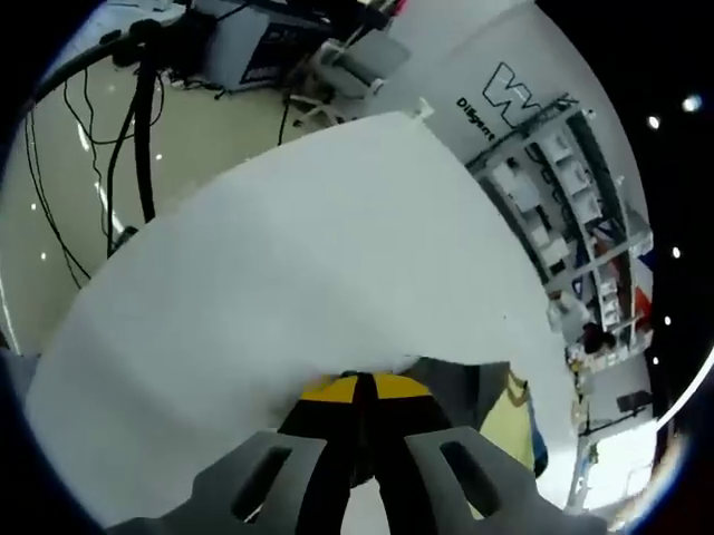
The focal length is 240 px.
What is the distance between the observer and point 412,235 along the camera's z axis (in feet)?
1.065

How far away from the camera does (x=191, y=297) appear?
13.1 centimetres

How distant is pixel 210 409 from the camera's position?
0.354ft

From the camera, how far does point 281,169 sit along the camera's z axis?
229mm

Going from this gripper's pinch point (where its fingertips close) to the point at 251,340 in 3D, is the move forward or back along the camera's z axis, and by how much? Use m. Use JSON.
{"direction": "forward", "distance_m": 0.023}

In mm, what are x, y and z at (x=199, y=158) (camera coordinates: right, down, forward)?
(-895, -598, 976)

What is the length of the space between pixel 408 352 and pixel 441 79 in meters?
2.518

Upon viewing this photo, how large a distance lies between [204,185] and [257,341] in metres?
0.140

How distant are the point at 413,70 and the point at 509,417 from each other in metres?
2.601

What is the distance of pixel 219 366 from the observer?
0.125 m

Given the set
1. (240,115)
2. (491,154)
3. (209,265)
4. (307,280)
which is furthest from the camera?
(491,154)

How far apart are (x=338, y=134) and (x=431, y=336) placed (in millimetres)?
321

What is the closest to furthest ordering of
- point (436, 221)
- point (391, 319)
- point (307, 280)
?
point (307, 280) < point (391, 319) < point (436, 221)

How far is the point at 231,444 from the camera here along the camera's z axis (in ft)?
0.340

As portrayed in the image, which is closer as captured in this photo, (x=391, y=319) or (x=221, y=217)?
(x=221, y=217)

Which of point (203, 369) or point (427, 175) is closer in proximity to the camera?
point (203, 369)

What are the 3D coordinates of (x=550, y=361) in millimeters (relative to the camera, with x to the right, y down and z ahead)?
(692, 346, 608)

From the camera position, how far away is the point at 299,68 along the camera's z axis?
1.571 meters

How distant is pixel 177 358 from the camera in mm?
109

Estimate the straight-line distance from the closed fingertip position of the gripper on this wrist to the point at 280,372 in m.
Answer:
0.065

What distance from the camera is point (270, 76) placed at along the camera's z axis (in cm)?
146.1

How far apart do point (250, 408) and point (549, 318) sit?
1146 millimetres

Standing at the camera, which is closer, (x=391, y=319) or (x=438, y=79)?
(x=391, y=319)

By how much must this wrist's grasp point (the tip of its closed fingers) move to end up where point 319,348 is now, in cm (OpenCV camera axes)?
(-3.0, 1.3, 5.2)

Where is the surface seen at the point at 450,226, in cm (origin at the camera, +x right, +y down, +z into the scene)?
(16.8, -7.7, 42.4)

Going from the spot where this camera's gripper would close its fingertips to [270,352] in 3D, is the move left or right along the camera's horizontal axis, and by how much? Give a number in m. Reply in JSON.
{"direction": "left", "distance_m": 0.062}

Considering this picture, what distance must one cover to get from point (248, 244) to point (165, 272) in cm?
7.2
